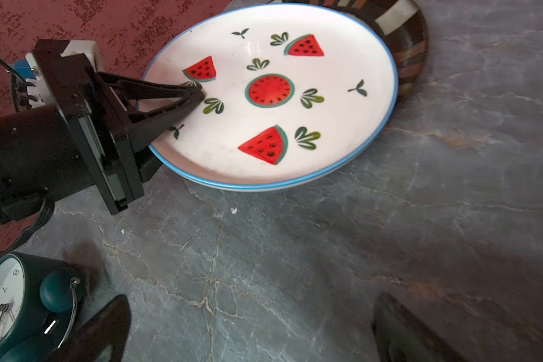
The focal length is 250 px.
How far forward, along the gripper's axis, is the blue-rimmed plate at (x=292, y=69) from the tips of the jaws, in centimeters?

17.7 cm

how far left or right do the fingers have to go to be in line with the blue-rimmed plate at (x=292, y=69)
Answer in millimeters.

44 mm right

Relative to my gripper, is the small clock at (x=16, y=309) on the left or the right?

Left

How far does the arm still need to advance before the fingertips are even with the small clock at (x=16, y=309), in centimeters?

8.4 cm

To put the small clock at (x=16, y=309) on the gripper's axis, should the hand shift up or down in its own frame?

Down

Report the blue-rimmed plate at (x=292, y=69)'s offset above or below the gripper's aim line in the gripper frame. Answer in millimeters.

61 mm up

